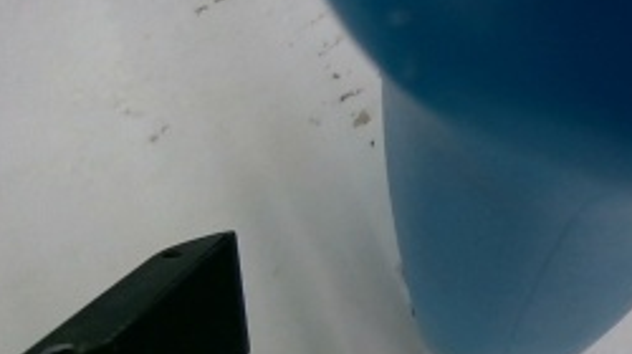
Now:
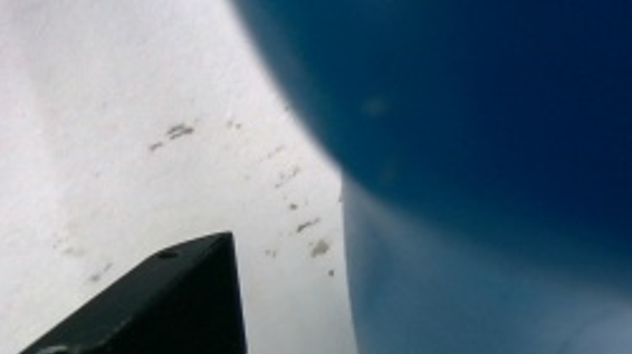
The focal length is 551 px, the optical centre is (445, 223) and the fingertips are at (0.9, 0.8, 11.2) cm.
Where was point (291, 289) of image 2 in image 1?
[335, 156]
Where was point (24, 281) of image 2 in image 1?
[90, 139]
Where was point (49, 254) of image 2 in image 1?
[110, 113]
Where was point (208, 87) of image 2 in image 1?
out of view
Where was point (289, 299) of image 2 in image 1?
[332, 165]
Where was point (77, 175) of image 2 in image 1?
[129, 37]
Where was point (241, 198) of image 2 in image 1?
[285, 66]
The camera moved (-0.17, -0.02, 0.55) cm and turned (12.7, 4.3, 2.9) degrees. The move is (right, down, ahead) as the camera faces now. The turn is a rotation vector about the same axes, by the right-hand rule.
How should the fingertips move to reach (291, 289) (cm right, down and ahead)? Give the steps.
Match in image 1: (335, 156)
Lens distortion: small
With the camera's turn undone = (335, 156) rotated by (-12.7, -4.3, -2.9) degrees = (291, 285)
Disparity in y = 285 - 289 = -4 px, too small to triangulate
Depth ≈ 17.0 cm
Right of the camera = (x - centre x) · depth / focal length = (291 - 445) · 17.0 / 551 = -4.8 cm
Down from the camera = (y - centre y) · depth / focal length = (289 - 223) · 17.0 / 551 = 2.0 cm
From the fingertips = (right, down, depth) - fingertips = (-4.8, 2.0, 17.0) - (0.9, 0.8, 11.2) = (-5.7, 1.2, 5.8) cm
Would closing now pinch that exact spot? no
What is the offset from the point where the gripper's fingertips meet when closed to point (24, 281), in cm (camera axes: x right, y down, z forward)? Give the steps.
Match in image 1: (90, 139)
Lens distortion: small
With the camera's turn undone = (90, 139) rotated by (-12.7, -4.3, -2.9) degrees = (30, 281)
Disparity in x = 30 - 24 = 6 px, too small to triangulate
Depth ≈ 16.8 cm
Right of the camera ≈ -13.0 cm
Down from the camera ≈ 1.8 cm
From the fingertips = (right, down, depth) - fingertips = (-13.0, 1.8, 16.8) - (0.9, 0.8, 11.2) = (-13.9, 1.0, 5.6) cm
Would closing now pinch that exact spot? no
